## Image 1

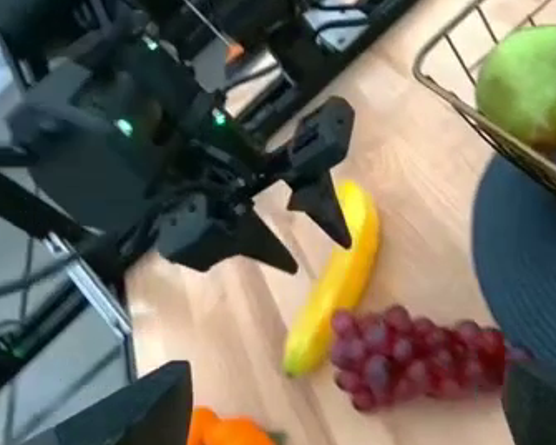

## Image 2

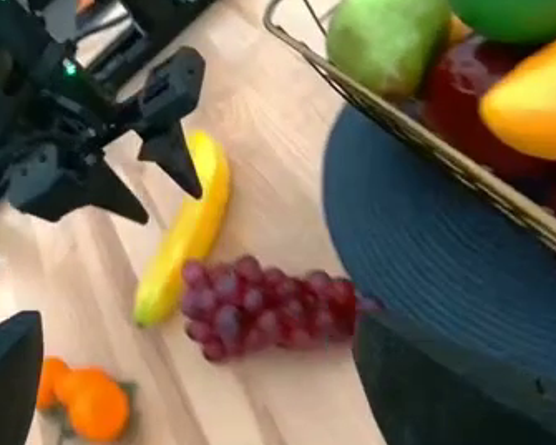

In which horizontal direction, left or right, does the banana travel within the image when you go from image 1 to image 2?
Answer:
left
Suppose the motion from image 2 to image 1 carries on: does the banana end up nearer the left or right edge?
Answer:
right
